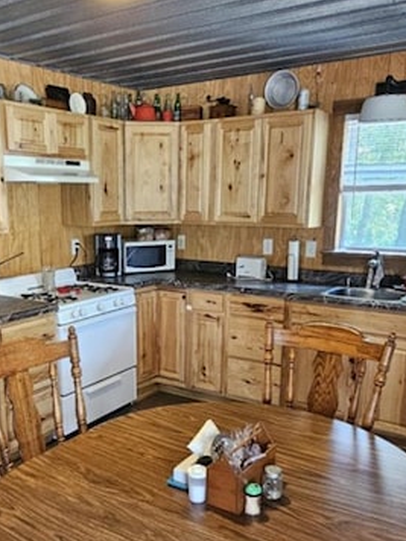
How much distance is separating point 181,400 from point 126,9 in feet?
9.00

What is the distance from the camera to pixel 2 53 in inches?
139

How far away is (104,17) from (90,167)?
115 cm

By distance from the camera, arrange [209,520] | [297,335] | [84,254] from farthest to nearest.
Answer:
[84,254], [297,335], [209,520]

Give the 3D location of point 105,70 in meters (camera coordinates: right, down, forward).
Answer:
(-0.76, -1.46, 4.09)

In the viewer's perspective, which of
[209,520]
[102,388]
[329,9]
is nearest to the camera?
[209,520]

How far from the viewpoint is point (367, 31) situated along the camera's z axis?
3300 mm

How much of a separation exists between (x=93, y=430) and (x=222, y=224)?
107 inches

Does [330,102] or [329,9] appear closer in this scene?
[329,9]

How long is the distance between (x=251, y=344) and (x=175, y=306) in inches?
27.9

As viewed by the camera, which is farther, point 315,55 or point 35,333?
point 315,55

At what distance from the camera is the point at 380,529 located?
4.17 feet

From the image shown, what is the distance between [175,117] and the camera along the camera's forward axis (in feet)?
14.4

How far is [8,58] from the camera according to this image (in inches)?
142

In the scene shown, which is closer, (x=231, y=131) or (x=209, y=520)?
(x=209, y=520)

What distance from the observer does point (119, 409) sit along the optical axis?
12.6 feet

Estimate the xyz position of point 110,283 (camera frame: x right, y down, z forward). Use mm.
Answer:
(-743, 127, 4039)

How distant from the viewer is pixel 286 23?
3100 mm

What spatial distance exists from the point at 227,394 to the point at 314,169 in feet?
5.77

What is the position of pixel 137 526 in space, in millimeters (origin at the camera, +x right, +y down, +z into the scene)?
(-169, 652, 1249)

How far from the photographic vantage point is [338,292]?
12.4 ft

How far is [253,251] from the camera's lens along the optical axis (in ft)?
14.6

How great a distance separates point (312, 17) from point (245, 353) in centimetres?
213
